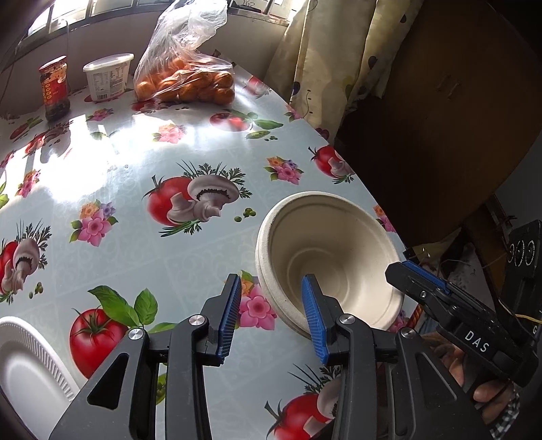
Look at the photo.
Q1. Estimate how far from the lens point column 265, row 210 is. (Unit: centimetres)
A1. It's 23.2 cm away.

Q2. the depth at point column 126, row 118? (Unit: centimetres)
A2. Approximately 25.3 cm.

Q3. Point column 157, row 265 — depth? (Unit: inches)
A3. Close to 6.3 in.

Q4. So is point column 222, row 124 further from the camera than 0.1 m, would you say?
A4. yes

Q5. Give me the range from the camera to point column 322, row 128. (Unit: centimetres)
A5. I'd estimate 51.1 cm.

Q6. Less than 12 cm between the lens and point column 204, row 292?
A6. no

